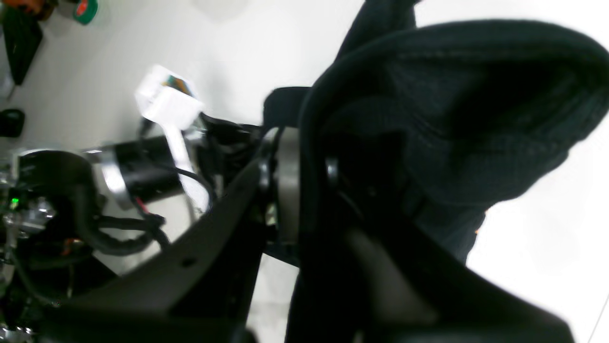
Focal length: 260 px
Relative to the camera, the spot at pixel [289, 162] sits at a depth of 94mm.
Straight-line distance, the spot at pixel [122, 139] to the spot at pixel [185, 215]: 177mm.
From where the picture was taken, the spot at pixel [529, 279] is about 198mm away.
Comparing how far the spot at pixel [122, 139] and the spot at pixel [193, 250] are from the camera, the nearer is the spot at pixel [193, 250].
